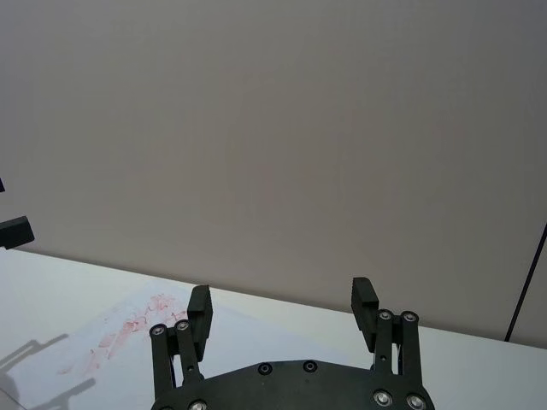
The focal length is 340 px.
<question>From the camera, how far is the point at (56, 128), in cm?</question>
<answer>around 45.4 cm</answer>
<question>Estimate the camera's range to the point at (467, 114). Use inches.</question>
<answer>around 13.9 in</answer>
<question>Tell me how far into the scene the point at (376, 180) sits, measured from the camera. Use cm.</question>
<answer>around 39.4 cm</answer>
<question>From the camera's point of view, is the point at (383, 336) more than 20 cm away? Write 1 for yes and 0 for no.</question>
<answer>0</answer>
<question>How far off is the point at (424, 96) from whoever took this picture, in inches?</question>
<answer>around 14.0 in</answer>
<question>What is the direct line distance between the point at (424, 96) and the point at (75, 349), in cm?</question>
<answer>around 45.9 cm</answer>
